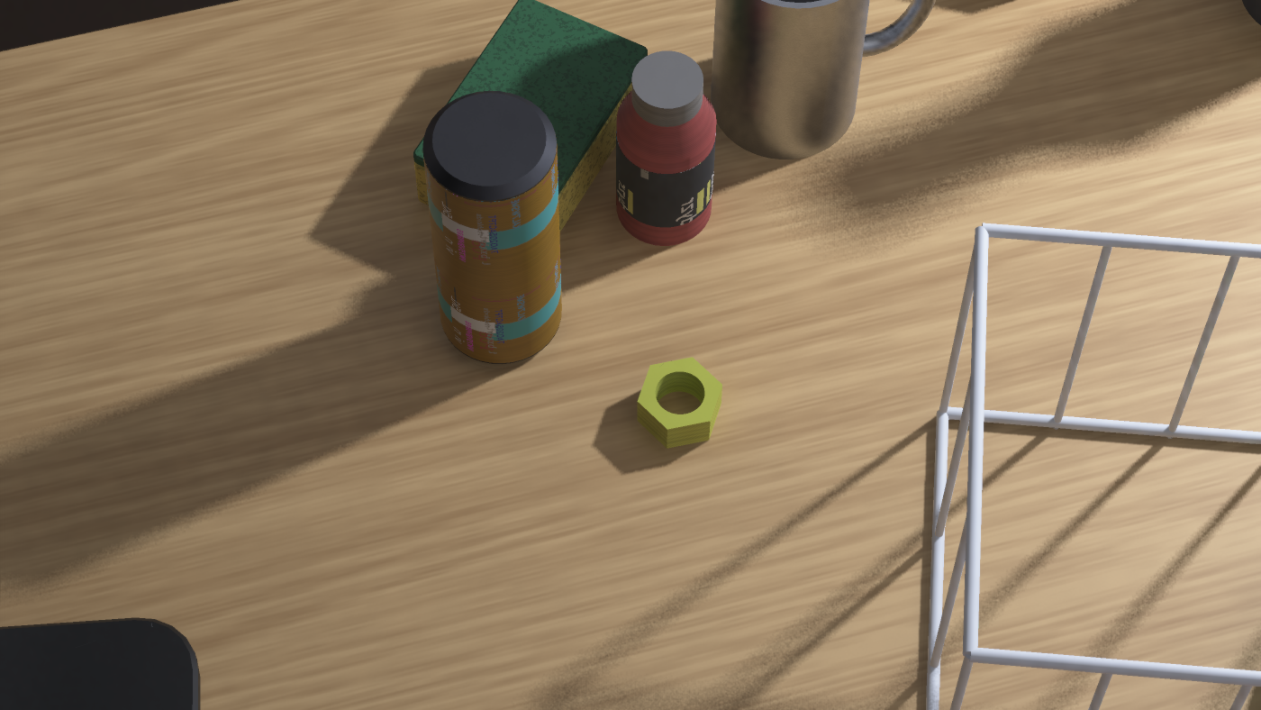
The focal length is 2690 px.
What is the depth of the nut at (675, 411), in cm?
115.3
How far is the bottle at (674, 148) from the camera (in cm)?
115.3
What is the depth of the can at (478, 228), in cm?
109.3
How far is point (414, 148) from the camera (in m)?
1.22
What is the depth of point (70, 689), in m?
1.08
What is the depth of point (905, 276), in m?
1.19
